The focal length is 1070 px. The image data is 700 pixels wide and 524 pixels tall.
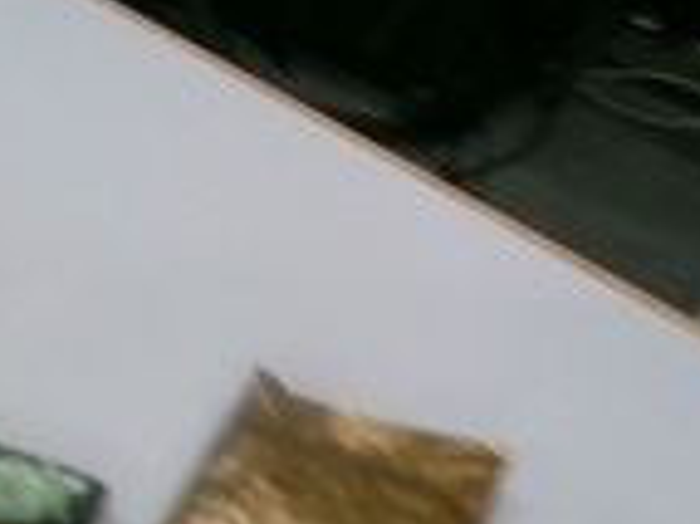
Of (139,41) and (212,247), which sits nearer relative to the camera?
(212,247)

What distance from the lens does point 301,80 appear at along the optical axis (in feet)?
6.067

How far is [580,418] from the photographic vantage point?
410 millimetres

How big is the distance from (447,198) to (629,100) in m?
1.647

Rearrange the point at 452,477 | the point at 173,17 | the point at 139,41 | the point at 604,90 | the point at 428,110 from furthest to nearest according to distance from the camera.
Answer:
the point at 604,90, the point at 428,110, the point at 173,17, the point at 139,41, the point at 452,477

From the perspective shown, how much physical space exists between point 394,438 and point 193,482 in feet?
0.234

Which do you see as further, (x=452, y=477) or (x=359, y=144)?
(x=359, y=144)

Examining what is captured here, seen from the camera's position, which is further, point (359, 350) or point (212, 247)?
point (212, 247)

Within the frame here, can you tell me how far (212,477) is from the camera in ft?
1.046

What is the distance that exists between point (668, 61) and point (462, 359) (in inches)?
76.12

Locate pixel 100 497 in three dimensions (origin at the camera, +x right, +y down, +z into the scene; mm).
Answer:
(-74, 69, 303)

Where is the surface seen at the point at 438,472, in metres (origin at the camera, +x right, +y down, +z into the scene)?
(0.027, 0.067, 0.340)

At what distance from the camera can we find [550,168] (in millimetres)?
1847

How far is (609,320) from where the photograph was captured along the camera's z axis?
461 mm

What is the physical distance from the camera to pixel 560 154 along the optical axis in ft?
6.201

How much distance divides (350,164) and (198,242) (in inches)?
4.01

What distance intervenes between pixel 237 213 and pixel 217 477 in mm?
177

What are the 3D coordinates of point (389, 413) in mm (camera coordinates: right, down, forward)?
(13, 56, 391)

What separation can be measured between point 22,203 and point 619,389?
10.11 inches

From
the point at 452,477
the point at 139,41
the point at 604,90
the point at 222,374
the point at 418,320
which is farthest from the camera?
the point at 604,90

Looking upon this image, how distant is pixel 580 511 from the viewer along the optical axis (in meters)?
0.372

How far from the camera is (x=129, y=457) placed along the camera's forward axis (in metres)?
0.349

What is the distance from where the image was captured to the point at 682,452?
406 mm
